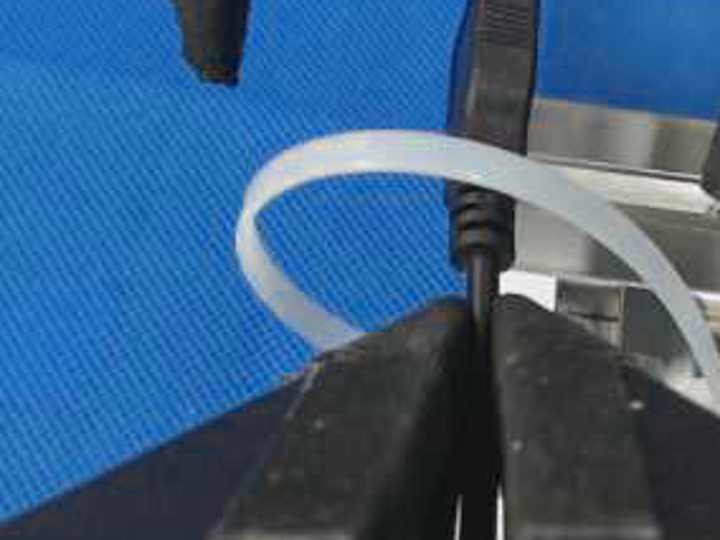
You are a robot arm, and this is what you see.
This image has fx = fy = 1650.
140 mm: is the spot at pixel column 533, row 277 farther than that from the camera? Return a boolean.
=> True
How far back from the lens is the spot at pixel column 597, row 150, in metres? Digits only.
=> 0.21
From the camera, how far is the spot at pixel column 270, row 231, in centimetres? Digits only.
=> 24
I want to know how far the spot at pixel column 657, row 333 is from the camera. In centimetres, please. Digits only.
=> 20
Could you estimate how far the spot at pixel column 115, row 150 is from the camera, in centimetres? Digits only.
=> 25
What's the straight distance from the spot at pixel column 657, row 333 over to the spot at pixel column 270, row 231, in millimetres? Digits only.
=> 64
